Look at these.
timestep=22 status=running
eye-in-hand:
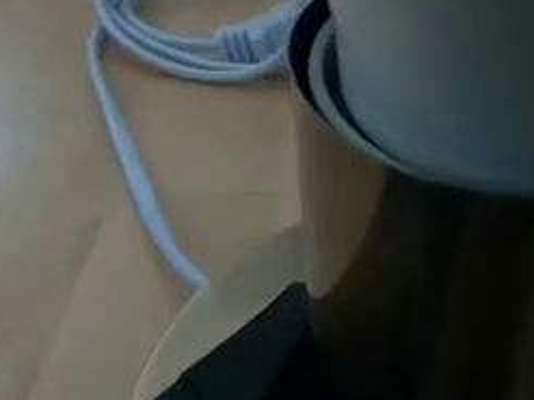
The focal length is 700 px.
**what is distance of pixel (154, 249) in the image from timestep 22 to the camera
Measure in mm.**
192 millimeters.

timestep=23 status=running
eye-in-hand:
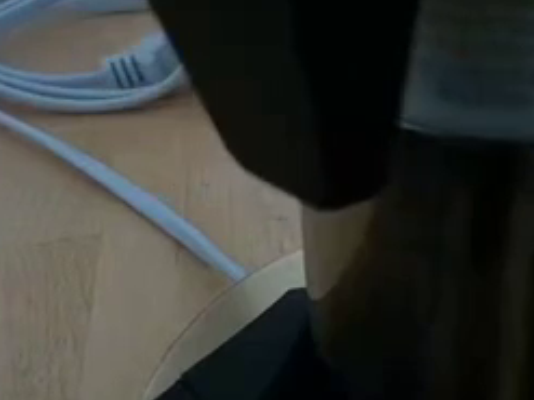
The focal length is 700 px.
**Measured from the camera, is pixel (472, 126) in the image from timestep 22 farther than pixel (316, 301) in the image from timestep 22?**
No.

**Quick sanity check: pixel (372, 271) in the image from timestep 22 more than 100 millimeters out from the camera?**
No.

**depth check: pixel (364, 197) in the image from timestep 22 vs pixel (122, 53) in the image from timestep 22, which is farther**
Pixel (122, 53) in the image from timestep 22.

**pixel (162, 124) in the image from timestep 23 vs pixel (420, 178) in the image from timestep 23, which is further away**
Pixel (162, 124) in the image from timestep 23.

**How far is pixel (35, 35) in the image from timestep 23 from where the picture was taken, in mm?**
337 millimeters.

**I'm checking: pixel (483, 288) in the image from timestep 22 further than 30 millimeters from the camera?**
Yes.

